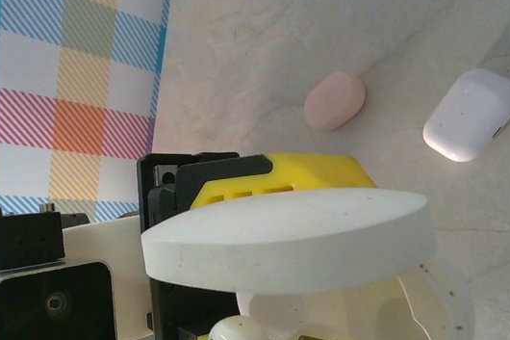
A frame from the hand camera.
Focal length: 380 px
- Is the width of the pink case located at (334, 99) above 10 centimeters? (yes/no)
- no
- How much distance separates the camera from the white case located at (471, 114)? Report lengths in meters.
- 0.254 meters
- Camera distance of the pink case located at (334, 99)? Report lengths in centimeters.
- 34.3 centimeters
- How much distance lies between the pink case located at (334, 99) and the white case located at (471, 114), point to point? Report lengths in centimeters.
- 11.9 centimeters
